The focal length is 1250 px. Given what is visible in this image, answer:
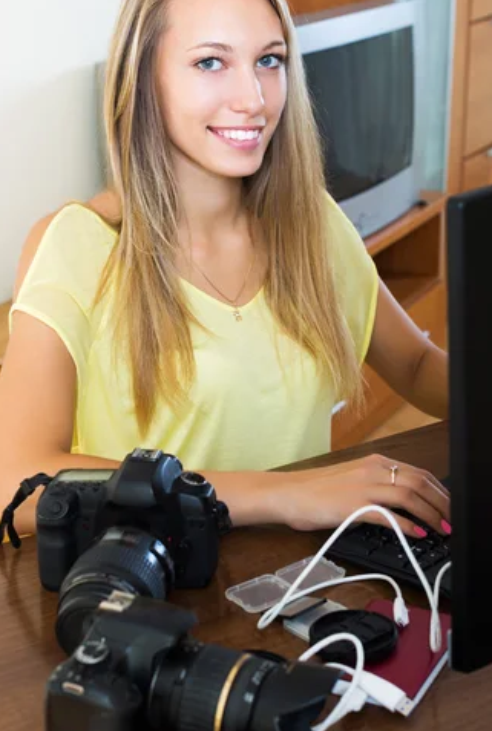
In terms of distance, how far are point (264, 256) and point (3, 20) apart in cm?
113

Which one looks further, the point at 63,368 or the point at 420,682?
the point at 63,368

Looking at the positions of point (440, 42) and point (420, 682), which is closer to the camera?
point (420, 682)

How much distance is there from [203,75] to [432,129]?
241 cm

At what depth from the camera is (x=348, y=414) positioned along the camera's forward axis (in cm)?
332

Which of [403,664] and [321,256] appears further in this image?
[321,256]

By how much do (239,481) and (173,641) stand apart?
0.41 meters

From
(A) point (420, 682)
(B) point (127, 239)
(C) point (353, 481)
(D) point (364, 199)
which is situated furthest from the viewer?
(D) point (364, 199)

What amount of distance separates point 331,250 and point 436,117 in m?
2.23

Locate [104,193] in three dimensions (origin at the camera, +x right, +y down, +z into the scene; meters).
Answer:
(-0.19, -0.23, 1.66)

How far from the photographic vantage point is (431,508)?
4.11 ft

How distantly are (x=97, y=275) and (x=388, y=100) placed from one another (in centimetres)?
198

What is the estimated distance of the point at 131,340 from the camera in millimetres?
1544

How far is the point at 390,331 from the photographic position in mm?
1796

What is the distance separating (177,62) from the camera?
1.58 meters

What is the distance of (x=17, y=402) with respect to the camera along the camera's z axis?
1.41m

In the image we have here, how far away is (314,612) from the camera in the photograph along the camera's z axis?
112cm

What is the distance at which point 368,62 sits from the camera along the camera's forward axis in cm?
322

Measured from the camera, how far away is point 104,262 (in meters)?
1.58

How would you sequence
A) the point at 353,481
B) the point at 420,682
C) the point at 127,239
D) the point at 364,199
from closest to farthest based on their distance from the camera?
the point at 420,682 < the point at 353,481 < the point at 127,239 < the point at 364,199

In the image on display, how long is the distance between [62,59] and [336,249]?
3.84 feet

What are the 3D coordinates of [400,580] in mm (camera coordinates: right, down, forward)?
(146, 202, 1176)

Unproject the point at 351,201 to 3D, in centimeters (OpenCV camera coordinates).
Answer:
(28, -43, 326)
